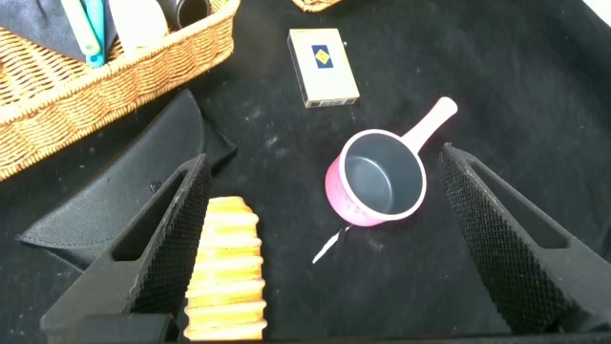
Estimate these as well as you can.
Operator: How far from the camera would you say the striped bread roll located at <227, 268> is?
Robot: roughly 0.236 m
Operator: How far from the camera would you say the point at <221, 158> is?
Robot: roughly 0.301 m
Operator: How far from the camera would you say the green-and-cream card box located at <323, 65> is?
Robot: roughly 0.351 m
Operator: How far from the camera would you say the pink saucepan located at <383, 177> is?
Robot: roughly 0.338 m
Operator: How far from the camera would you say the point at <342, 268> is?
Robot: roughly 0.296 m
Operator: How far from the camera would you say the point at <245, 36> is?
Robot: roughly 0.358 m
